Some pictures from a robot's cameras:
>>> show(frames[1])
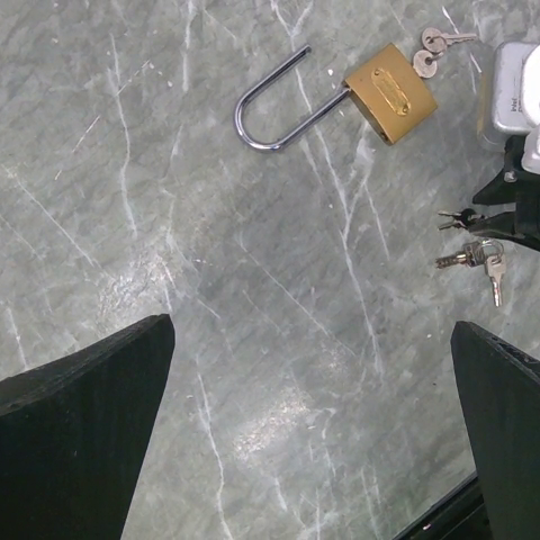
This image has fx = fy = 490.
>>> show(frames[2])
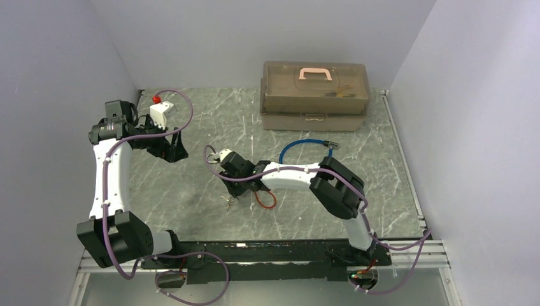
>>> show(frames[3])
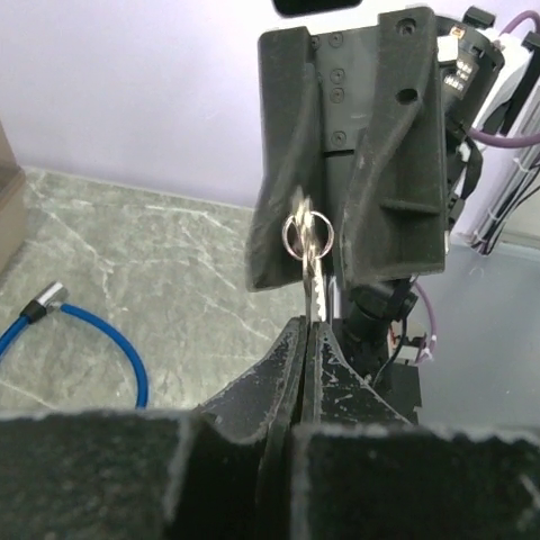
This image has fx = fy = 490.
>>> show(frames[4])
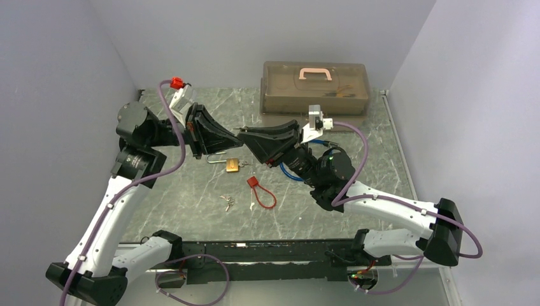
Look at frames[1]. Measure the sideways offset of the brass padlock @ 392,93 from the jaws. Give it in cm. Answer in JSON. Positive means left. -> {"left_cm": -4.6}
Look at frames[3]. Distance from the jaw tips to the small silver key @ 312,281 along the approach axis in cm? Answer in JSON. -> {"result_cm": 1.9}
